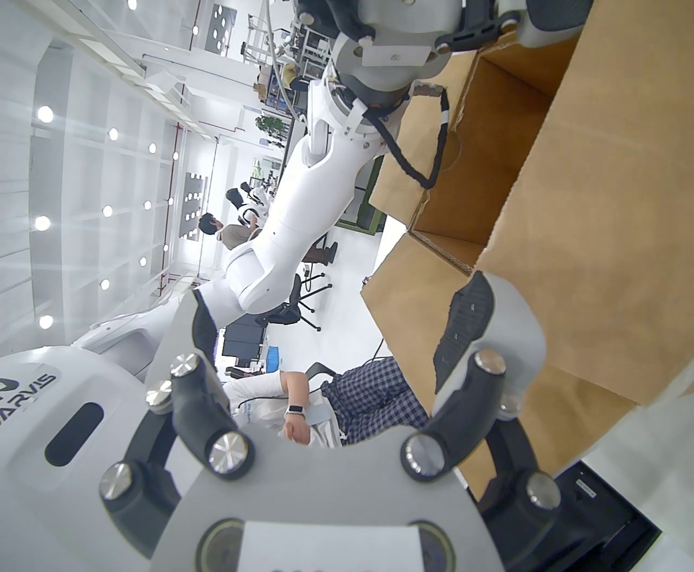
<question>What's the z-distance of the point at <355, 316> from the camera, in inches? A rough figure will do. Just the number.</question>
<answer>99</answer>
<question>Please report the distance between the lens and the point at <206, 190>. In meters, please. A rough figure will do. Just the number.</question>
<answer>6.09</answer>
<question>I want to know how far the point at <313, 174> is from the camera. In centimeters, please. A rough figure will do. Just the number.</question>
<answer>28</answer>
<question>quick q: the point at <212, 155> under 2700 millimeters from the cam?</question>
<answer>No</answer>
